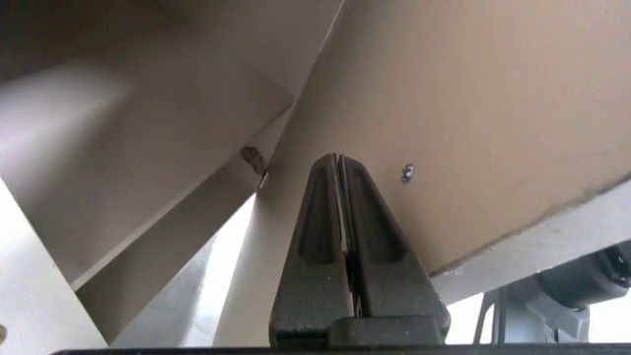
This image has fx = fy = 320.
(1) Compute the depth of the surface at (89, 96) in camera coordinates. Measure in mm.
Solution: about 358mm
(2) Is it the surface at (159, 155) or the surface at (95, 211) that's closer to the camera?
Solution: the surface at (95, 211)
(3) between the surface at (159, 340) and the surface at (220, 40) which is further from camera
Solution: the surface at (159, 340)
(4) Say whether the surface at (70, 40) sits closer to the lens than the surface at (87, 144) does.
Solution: nope
